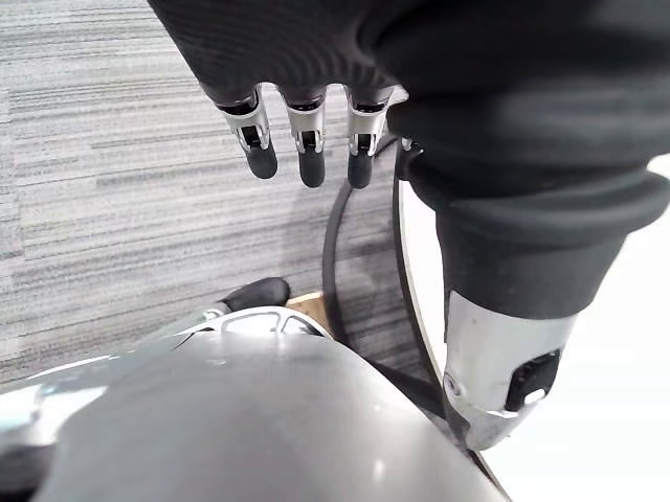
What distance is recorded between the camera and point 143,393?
0.503ft

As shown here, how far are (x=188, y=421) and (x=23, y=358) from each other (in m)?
0.579

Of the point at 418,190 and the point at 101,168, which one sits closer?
the point at 418,190

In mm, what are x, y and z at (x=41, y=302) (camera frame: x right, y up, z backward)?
(-489, -69, -508)

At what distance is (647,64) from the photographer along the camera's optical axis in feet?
0.135

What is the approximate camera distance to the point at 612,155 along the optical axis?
47 millimetres

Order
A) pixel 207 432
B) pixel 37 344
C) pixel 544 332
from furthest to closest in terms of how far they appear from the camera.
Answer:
1. pixel 37 344
2. pixel 207 432
3. pixel 544 332

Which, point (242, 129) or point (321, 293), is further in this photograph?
point (321, 293)

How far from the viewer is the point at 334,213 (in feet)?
2.118

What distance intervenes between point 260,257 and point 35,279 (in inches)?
13.98

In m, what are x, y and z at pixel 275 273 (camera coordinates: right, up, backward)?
(-0.131, -0.026, -0.601)

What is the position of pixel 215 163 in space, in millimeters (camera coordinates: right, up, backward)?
(-248, 184, -607)

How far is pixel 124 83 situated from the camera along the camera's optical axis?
0.593 m

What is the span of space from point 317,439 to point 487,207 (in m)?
0.105

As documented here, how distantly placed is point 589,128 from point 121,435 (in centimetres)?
17.2

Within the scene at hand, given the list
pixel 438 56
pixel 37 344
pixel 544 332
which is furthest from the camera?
pixel 37 344

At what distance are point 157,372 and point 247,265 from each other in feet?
1.395

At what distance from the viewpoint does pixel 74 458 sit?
0.383 feet

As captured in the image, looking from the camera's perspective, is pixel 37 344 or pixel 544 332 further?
pixel 37 344

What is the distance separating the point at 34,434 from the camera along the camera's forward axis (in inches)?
6.24

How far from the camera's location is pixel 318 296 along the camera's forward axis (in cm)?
61.4

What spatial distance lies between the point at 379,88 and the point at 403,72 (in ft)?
0.176

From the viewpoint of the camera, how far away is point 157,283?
549 mm
